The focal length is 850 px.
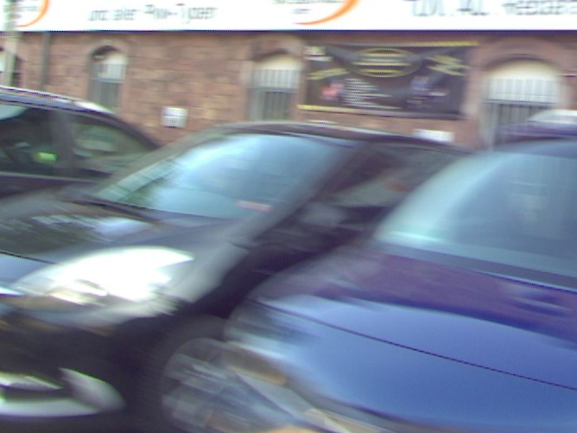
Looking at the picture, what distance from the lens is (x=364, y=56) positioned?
39.4ft

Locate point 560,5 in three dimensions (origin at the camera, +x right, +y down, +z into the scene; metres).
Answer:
(3.11, -2.35, 9.39)

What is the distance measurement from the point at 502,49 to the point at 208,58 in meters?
5.72

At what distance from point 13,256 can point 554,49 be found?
7.38 meters

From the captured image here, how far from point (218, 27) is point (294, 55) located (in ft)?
5.63

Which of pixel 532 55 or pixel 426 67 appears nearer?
pixel 532 55

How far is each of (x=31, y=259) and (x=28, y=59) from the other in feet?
49.7

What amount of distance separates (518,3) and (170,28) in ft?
22.4

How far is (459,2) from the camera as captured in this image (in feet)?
34.7

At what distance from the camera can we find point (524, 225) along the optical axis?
4247mm

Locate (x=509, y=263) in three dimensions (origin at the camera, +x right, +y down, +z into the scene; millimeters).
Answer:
(748, 156, 2822)

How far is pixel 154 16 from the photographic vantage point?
49.8 feet

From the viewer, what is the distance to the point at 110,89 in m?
17.0

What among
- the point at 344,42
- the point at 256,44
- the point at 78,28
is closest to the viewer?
the point at 344,42

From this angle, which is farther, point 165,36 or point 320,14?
point 165,36

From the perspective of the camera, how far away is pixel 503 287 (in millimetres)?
2622

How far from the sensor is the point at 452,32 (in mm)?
10797

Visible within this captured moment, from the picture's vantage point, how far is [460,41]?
1076cm

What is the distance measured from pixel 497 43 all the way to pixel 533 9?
27.6 inches

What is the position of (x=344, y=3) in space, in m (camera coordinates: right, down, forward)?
(0.80, -2.88, 12.02)

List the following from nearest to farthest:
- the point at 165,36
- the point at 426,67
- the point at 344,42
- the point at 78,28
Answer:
1. the point at 426,67
2. the point at 344,42
3. the point at 165,36
4. the point at 78,28

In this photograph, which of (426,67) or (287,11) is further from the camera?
(287,11)

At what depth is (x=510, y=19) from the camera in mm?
10018
